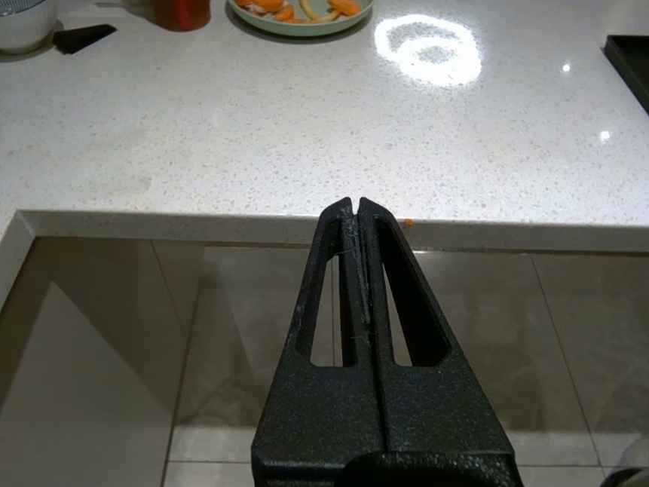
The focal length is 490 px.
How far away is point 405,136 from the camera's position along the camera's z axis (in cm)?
50.5

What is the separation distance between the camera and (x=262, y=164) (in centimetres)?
46.6

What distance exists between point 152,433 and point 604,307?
4.041 feet

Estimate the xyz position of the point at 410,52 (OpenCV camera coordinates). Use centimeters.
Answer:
(10.4, -23.6, 60.7)

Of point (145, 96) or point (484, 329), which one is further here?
point (484, 329)

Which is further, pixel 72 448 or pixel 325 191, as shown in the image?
pixel 72 448

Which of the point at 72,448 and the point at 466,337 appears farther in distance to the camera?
the point at 466,337

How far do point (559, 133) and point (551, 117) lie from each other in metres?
0.024

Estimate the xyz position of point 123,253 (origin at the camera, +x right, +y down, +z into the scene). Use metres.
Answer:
(-0.293, 0.014, 0.704)

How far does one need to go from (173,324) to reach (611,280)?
4.107ft

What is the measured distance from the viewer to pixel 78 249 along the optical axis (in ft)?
1.845

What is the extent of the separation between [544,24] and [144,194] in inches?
22.56

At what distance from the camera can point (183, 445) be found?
3.607ft

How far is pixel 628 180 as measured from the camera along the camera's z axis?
0.482 m

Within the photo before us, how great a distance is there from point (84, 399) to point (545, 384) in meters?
1.085

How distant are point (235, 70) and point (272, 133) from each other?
121mm

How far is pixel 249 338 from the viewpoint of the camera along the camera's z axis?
1.276m

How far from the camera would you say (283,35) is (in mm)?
597

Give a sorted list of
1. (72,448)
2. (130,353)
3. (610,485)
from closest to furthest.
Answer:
(72,448), (130,353), (610,485)

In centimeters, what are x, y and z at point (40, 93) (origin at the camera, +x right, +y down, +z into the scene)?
(-30.6, -16.2, 51.7)

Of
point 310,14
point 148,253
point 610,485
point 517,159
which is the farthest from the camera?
point 610,485

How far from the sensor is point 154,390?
897 millimetres

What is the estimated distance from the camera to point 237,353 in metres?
1.246
